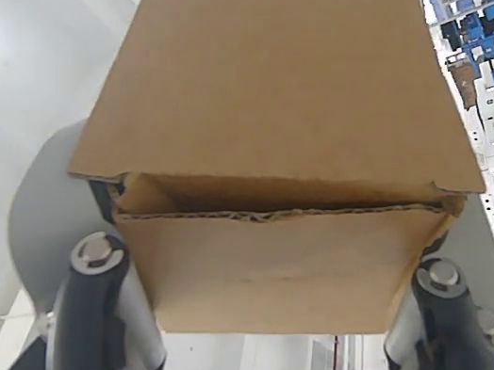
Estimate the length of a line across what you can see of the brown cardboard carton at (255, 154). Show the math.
Real size ≈ 8.6 cm
Edge pixels: (76, 151), (474, 159)
Apparent size = √((474 - 76)² + (159 - 151)²) = 398 px
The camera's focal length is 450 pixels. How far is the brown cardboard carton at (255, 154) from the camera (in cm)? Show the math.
Distance = focal length · real size / apparent size = 450 · 8.6 / 398 = 9.7 cm
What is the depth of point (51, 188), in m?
0.095
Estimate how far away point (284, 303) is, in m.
0.123
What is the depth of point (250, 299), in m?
0.121
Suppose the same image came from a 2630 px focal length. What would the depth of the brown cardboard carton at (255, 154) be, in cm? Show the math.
Distance = focal length · real size / apparent size = 2630 · 8.6 / 398 = 56.8 cm
